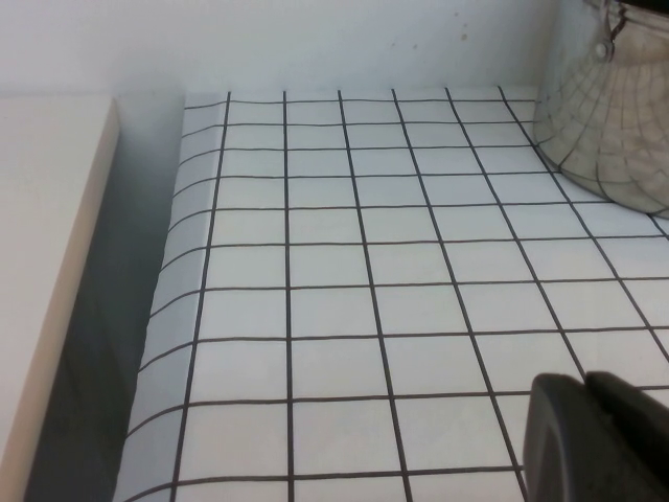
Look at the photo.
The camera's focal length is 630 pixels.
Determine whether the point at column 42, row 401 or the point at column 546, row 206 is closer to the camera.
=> The point at column 42, row 401.
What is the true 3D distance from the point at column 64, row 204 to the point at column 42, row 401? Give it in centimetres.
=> About 16.4 cm.
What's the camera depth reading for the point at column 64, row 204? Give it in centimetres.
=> About 45.0 cm.
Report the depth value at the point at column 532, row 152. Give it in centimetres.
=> About 50.4 cm.
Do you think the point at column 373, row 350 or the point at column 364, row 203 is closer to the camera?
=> The point at column 373, row 350.
